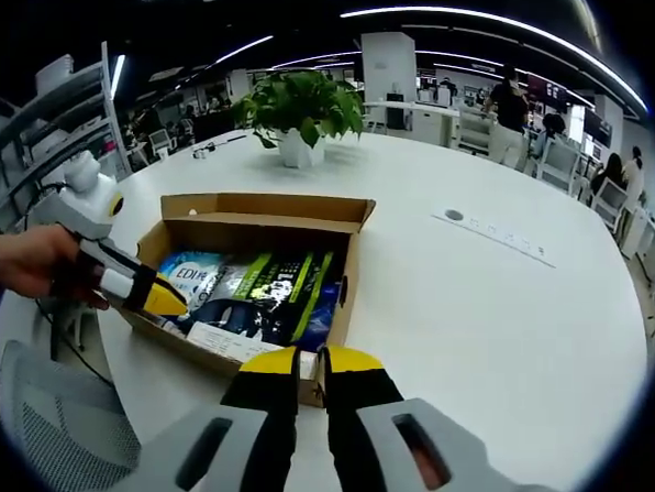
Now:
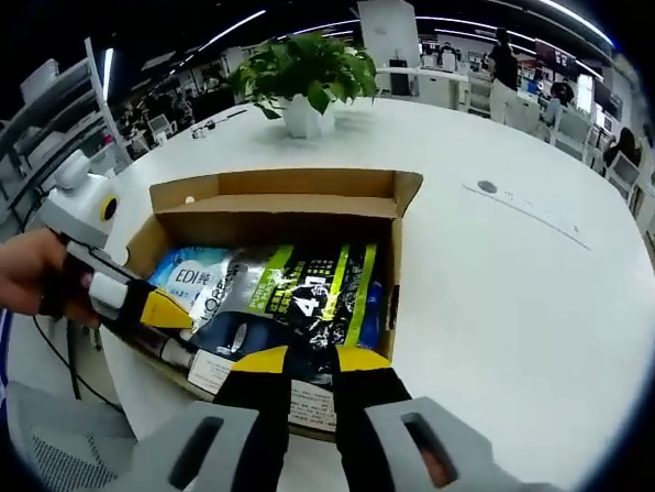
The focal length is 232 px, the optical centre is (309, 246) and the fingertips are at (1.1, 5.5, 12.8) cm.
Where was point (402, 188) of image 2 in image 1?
[366, 213]
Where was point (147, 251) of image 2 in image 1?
[152, 252]
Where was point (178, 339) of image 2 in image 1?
[175, 321]
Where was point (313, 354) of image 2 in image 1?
[279, 325]
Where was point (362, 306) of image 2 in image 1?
[316, 293]
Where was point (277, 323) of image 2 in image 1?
[255, 305]
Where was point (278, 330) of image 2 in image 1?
[255, 310]
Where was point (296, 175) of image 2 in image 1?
[285, 200]
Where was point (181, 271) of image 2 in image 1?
[182, 269]
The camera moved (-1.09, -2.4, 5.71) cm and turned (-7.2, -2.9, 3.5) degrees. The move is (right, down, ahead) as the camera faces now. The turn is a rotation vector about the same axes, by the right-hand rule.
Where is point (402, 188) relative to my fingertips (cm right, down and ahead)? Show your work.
Same point in image 1: (366, 213)
Lens distortion: too large to triangulate
Depth ≈ 21.1 cm
Right of the camera ≈ 9.2 cm
Down from the camera ≈ -5.7 cm
From the fingertips = (right, down, depth) - fingertips = (9.2, -5.7, 21.1) - (1.1, 5.5, 12.8) = (8.1, -11.2, 8.3) cm
Is that point where the fingertips would close? no
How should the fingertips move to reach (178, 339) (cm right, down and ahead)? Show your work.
Same point in image 1: (175, 321)
Lens distortion: noticeable, but triangulation still works here
Without the rotation = (175, 321) rotated by (7.2, 2.9, -3.5) degrees = (198, 296)
Parallax in y = 296 - 339 = -43 px
Pixels from centre = 296 - 246 = 50 px
Depth = (focal length × move down - pixels from centre × move ahead) / parallax = (232 × (-2.4) - 50 × 5.71) / (-43) = (-556.8 - 285.5) / (-43) = -842.3 / (-43) = 19.6 cm
Right of the camera ≈ -13.4 cm
Down from the camera ≈ 9.6 cm
From the fingertips = (right, down, depth) - fingertips = (-13.4, 9.6, 19.6) - (1.1, 5.5, 12.8) = (-14.5, 4.1, 6.8) cm
Is that point where the fingertips would close? no
